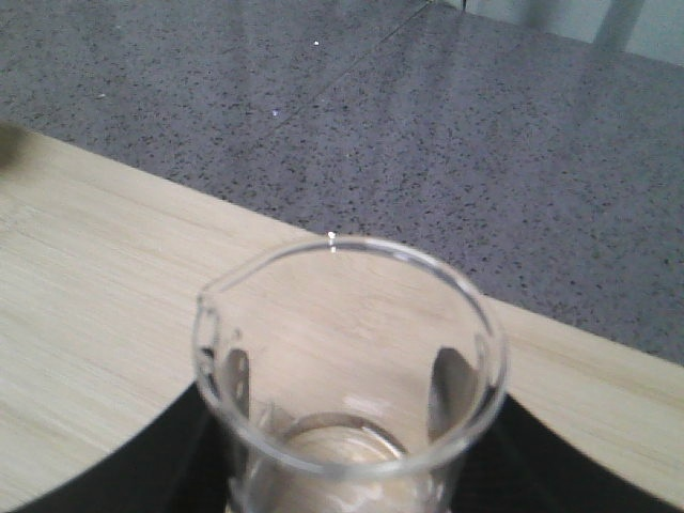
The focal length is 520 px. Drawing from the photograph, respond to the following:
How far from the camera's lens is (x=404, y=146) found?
27.5 cm

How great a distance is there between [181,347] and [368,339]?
6.8 cm

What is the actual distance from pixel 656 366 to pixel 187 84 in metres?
0.267

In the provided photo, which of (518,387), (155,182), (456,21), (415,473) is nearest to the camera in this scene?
(415,473)

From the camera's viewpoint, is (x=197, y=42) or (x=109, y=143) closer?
(x=109, y=143)

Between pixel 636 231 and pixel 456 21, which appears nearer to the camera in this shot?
pixel 636 231

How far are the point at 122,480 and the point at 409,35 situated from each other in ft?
1.239

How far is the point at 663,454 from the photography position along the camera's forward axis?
0.455 ft

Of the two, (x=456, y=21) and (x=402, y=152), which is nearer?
(x=402, y=152)

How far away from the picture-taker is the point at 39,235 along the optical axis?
0.179 m

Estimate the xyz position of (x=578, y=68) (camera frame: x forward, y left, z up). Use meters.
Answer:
(0.370, -0.163, 0.123)

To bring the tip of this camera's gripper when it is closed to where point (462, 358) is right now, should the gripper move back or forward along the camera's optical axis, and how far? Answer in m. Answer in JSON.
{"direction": "back", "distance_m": 0.024}

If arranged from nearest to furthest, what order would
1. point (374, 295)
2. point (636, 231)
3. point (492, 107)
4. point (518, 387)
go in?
point (374, 295)
point (518, 387)
point (636, 231)
point (492, 107)

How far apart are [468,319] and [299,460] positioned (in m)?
0.038

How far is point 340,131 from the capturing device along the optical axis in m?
0.281

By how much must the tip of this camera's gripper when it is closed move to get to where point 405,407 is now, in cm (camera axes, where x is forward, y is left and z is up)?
(0.6, -1.3, -0.6)

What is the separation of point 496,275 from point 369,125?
0.120 m

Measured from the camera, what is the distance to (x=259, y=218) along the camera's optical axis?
0.195 metres

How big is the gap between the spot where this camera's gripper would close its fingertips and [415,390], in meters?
0.015

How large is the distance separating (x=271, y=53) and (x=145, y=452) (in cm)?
31.1

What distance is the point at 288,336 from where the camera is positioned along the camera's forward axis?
100mm

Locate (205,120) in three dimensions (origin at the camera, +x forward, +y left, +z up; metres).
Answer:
(0.276, 0.074, 0.066)

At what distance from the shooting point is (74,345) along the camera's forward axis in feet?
0.489

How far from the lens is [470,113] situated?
0.309 meters

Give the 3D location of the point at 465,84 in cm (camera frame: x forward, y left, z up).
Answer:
(33.6, -7.6, 10.3)

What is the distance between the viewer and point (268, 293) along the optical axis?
93 mm

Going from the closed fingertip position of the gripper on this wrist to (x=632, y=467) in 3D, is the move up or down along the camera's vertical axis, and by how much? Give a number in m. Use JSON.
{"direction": "down", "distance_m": 0.025}
